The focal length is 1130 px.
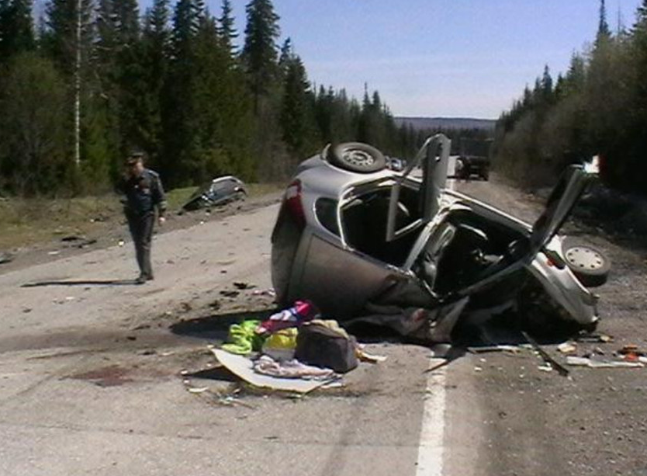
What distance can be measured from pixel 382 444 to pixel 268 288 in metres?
7.69

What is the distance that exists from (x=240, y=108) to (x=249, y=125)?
5.39 feet

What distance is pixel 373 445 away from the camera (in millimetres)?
6737

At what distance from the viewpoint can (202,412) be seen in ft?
24.5

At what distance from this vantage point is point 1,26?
206 feet

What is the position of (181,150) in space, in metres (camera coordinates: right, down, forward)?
(-8.31, -5.14, 66.04)

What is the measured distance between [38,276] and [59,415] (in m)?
9.62

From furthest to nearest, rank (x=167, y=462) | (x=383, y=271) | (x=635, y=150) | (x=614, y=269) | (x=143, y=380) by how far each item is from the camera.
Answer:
1. (x=635, y=150)
2. (x=614, y=269)
3. (x=383, y=271)
4. (x=143, y=380)
5. (x=167, y=462)

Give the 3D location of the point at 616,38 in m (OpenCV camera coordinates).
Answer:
(15.70, -10.69, 60.38)

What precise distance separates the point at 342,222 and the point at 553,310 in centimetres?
213

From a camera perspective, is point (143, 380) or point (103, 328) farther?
point (103, 328)

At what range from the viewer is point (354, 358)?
8.95 m

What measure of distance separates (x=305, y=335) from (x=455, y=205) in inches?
109

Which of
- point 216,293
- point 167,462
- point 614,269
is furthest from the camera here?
point 614,269

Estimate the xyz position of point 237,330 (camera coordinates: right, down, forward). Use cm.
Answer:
(-72, 78, 946)

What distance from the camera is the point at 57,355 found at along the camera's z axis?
9.70 m

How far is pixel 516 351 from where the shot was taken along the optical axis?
9.96m

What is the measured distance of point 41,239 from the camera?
81.2 feet

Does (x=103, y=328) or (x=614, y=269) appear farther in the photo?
(x=614, y=269)

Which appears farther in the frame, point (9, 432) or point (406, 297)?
point (406, 297)

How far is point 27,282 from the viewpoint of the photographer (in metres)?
15.8

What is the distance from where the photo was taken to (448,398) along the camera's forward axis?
8058 millimetres

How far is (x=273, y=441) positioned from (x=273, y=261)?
456 centimetres
